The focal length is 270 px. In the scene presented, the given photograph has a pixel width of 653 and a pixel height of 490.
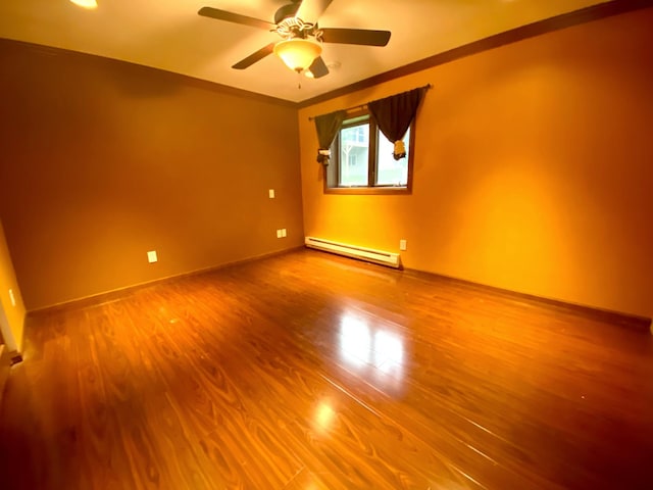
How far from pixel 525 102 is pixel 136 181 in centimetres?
384

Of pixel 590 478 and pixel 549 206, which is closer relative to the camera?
pixel 590 478

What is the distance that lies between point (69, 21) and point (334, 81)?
2432mm

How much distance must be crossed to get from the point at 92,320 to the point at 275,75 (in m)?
3.10

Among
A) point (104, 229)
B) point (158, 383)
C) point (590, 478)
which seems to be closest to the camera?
point (590, 478)

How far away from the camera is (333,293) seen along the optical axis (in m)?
2.81

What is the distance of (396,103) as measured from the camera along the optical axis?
3025 mm

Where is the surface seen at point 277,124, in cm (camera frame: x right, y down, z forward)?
(-74, -181, 400)

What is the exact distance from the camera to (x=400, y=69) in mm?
2973

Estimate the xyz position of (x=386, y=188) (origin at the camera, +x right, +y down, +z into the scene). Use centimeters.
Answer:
(76, -73, 342)

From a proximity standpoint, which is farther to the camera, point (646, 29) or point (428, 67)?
point (428, 67)

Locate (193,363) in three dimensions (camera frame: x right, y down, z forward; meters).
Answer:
(-0.88, 0.78, 1.76)

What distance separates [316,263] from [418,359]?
7.37ft

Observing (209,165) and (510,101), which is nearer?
(510,101)

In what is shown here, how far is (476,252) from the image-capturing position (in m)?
2.80

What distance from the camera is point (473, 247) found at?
9.22 ft

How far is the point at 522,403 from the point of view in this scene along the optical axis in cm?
139

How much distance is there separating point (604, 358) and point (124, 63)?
4.64 metres

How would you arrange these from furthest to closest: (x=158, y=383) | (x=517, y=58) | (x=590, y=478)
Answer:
(x=517, y=58) → (x=158, y=383) → (x=590, y=478)

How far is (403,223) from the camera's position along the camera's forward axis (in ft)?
10.9

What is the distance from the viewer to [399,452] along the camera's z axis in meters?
1.16

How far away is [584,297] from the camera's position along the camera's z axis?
2.28m

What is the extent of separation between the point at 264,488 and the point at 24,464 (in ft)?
3.47
